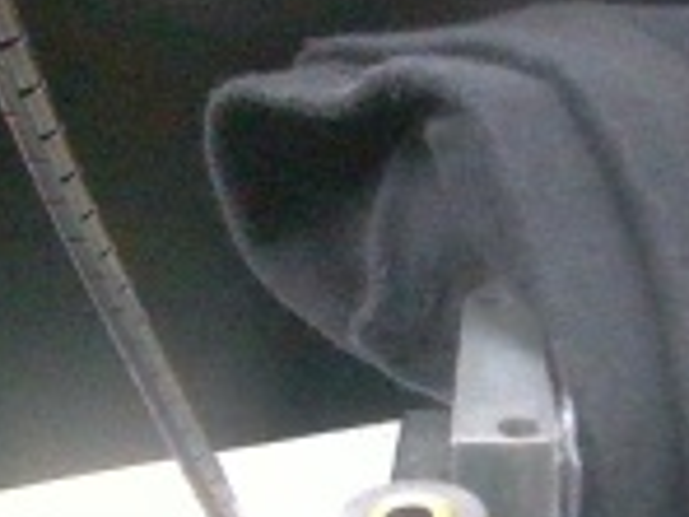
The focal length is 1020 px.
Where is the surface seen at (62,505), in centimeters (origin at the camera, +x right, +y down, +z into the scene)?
(-39.2, 35.4, 152.3)

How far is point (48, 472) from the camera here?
1.37 metres

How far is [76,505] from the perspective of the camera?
1.52m

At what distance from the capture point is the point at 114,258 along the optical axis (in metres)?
0.34

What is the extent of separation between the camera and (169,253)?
3.984 feet

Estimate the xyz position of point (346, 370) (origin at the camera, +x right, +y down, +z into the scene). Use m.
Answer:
(0.008, 0.144, 1.315)

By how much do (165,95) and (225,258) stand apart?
0.674 ft

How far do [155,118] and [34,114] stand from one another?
831 millimetres

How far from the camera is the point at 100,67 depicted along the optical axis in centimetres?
110.3

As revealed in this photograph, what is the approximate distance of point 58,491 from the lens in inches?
54.77

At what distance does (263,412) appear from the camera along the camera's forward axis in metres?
1.35

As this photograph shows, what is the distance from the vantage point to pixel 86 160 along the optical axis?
3.786ft

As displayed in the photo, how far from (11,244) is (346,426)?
18.52 inches

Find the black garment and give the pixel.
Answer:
(635, 351)
